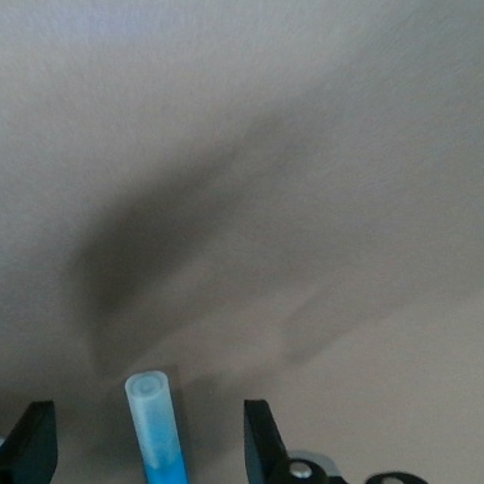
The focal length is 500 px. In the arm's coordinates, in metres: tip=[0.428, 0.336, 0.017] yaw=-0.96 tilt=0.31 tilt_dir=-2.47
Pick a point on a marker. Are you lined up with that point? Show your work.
Marker: pixel (164, 462)
Going straight down, the gripper lands at: (149, 400)
Offset right in the image ≈ 0.004 m
Offset up in the image ≈ -0.029 m
Image right, in the arm's axes = (cos(yaw), sin(yaw)) = (cos(-0.96), sin(-0.96)) = (0.574, -0.819)
Image up, in the arm's axes = (-sin(yaw), cos(yaw)) = (0.819, 0.574)
Move = offset right × image right + offset up × image up = 0.004 × (0.574, -0.819) + (-0.029) × (0.819, 0.574) = (-0.021, -0.020) m
New position = tip + move = (0.428, 0.336) + (-0.021, -0.020) = (0.407, 0.316) m
Length of the move = √((-0.021)² + (-0.020)²) = 0.029 m
Lined up (within 0.02 m)? 0.029 ≥ 0.02, so no
